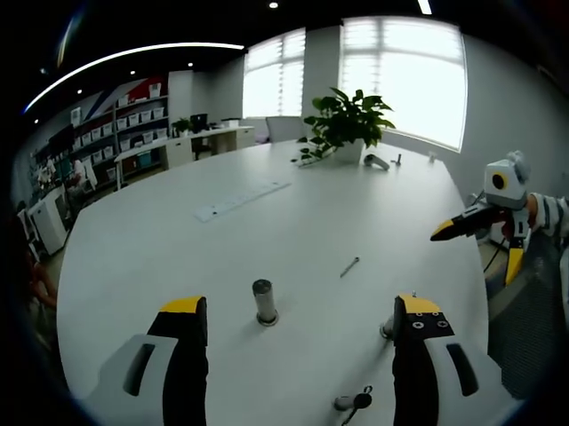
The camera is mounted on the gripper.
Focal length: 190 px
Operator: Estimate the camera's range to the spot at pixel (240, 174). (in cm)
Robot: 64.1 centimetres.
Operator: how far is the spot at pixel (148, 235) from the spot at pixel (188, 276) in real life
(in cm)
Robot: 18.2 centimetres.
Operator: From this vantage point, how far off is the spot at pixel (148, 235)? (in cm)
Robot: 31.2 centimetres.
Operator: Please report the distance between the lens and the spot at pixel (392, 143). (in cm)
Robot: 204.1 centimetres.
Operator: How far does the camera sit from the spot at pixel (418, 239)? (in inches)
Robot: 13.4 inches.
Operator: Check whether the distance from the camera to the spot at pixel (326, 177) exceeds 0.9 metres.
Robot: Nope.
